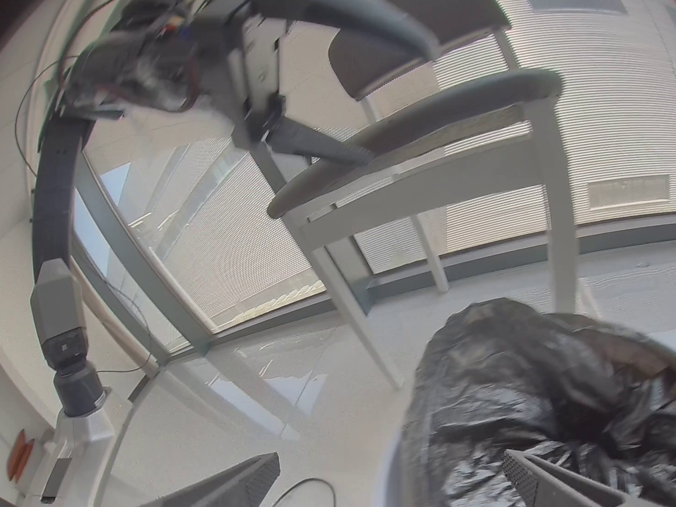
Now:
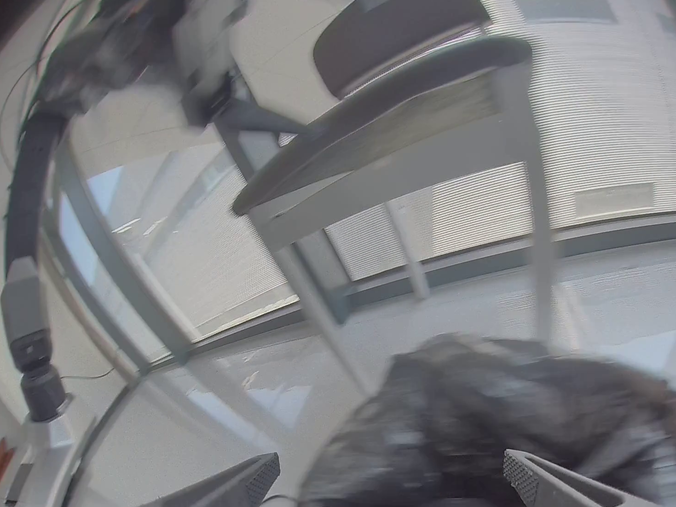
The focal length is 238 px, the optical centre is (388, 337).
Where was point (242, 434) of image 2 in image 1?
[266, 424]
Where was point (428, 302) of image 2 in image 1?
[449, 296]
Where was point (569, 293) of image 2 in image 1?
[587, 289]
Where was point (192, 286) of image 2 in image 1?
[212, 279]
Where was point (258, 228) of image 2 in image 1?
[291, 230]
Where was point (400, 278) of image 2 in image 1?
[420, 272]
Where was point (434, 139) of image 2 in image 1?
[469, 158]
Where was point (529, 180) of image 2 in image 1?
[554, 200]
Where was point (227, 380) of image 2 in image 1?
[248, 369]
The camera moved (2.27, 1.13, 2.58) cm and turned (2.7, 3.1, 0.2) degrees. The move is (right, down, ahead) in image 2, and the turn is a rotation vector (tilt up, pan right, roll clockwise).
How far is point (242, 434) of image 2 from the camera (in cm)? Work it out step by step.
In image 1: (266, 424)
Lens distortion: too large to triangulate
Estimated depth ≈ 58.9 cm
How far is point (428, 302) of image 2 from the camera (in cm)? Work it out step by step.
In image 1: (449, 296)
Lens distortion: small
Without the rotation = (449, 296) rotated by (-2.7, -3.1, -0.2) degrees = (435, 308)
Disparity in x = 435 - 428 = 7 px, too small to triangulate
Estimated depth ≈ 69.7 cm
